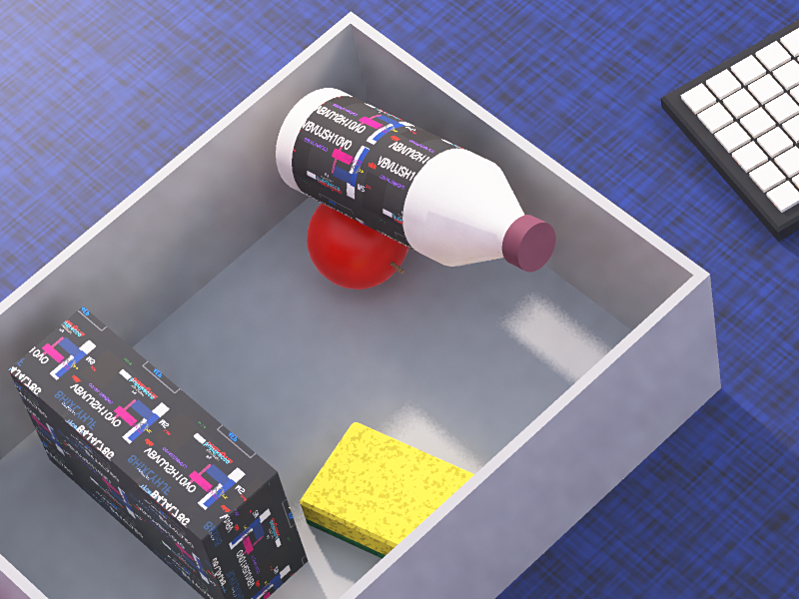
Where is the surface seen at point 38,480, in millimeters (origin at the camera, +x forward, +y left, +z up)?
(1890, 219, -110)

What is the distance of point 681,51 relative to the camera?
2012 mm

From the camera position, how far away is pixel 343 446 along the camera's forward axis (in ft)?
6.048

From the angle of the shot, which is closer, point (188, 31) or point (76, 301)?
point (76, 301)

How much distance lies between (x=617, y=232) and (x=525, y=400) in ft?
0.426

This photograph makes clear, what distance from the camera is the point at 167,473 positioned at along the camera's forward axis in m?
1.758

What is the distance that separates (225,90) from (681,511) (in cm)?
44.4

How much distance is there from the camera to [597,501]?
6.004 feet

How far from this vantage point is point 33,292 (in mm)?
1830

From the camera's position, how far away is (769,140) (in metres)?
1.941

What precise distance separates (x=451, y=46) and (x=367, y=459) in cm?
33.5

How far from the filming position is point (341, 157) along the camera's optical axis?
1.835 meters

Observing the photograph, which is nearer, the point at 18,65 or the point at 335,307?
the point at 335,307

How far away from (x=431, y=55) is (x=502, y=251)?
11.88 inches

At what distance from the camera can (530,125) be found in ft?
6.546

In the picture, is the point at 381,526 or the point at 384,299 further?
the point at 384,299

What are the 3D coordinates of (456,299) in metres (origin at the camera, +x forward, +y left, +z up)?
(1.923, -0.035, 0.000)

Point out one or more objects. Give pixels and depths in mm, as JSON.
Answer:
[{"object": "box", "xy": [159, 462], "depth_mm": 1763}, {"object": "bottle", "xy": [406, 184], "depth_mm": 1798}]
